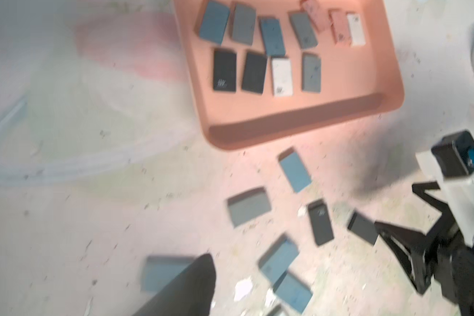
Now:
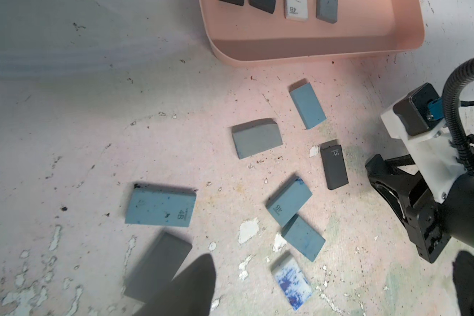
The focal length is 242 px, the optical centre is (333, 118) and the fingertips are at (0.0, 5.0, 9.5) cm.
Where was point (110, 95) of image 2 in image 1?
[129, 185]
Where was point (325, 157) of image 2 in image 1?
[313, 216]
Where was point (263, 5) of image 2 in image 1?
[253, 90]
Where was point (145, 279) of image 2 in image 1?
out of view
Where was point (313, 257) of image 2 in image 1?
[302, 309]
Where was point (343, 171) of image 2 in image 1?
[329, 227]
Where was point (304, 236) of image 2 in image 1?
[293, 291]
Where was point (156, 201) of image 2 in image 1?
[165, 270]
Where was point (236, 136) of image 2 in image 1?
[231, 207]
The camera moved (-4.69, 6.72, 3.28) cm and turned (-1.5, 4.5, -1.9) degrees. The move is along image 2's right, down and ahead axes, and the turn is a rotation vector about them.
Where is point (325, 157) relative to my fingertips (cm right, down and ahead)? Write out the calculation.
Same point in image 1: (313, 216)
Lens distortion: small, but non-square pixels can throw off triangulation
Estimated depth ≈ 27.9 cm
Right of the camera ≈ -0.9 cm
Down from the camera ≈ 4.3 cm
Offset = (right, down, depth) - fingertips = (-0.9, 4.3, 27.9) - (0.0, 5.0, 9.5) = (-0.9, -0.7, 18.4) cm
Between the fingers? no
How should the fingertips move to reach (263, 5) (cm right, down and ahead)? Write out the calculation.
Same point in image 1: (253, 90)
Lens distortion: small, but non-square pixels can throw off triangulation
Estimated depth ≈ 25.0 cm
Right of the camera ≈ -7.2 cm
Down from the camera ≈ -10.9 cm
Offset = (right, down, depth) - fingertips = (-7.2, -10.9, 25.0) - (0.0, 5.0, 9.5) = (-7.2, -15.9, 15.5) cm
Between the fingers? no
